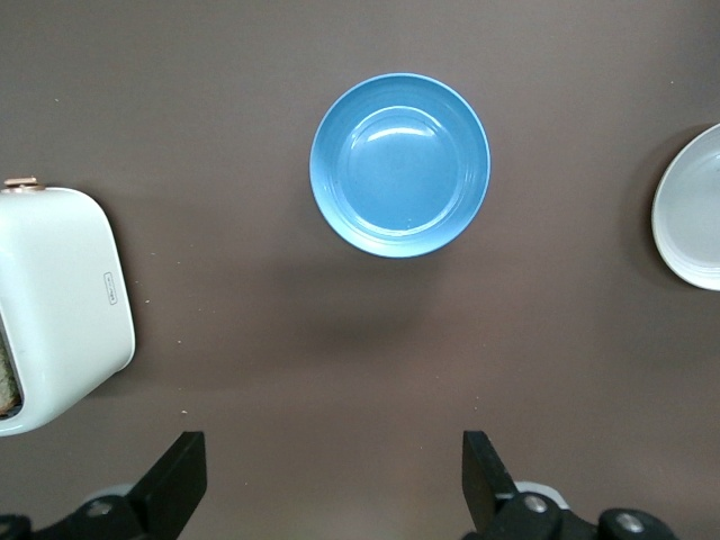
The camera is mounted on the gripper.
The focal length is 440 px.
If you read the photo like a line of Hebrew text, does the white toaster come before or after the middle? After.
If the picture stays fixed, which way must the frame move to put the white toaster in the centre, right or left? Left.
